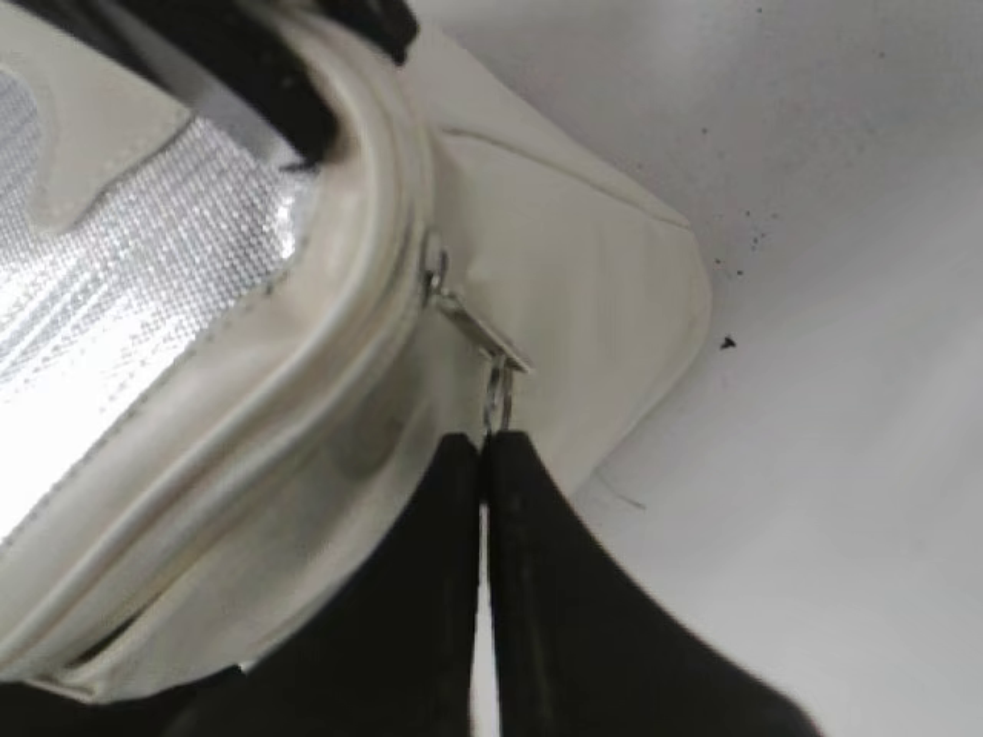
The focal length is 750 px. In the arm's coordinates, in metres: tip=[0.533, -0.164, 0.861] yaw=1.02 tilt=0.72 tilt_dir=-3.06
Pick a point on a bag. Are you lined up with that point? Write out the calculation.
Bag: at (257, 300)
Where the gripper would land, going straight down: (636, 474)
Error right in the image: about -0.024 m
Error up in the image: about 0.030 m
Image right, in the arm's axes = (cos(yaw), sin(yaw)) = (cos(1.02), sin(1.02)) = (0.523, 0.852)
Image up, in the arm's axes = (-sin(yaw), cos(yaw)) = (-0.852, 0.523)
Move = error right * image right + error up * image up = -0.024 * (0.523, 0.852) + 0.030 * (-0.852, 0.523) = (-0.038, -0.005) m
Goal = tip + move = (0.533, -0.164) + (-0.038, -0.005) = (0.495, -0.169) m
Length of the move = sqrt((-0.038)^2 + (-0.005)^2) = 0.038 m
Lined up (within 0.02 m)? 0.038 >= 0.02, so no
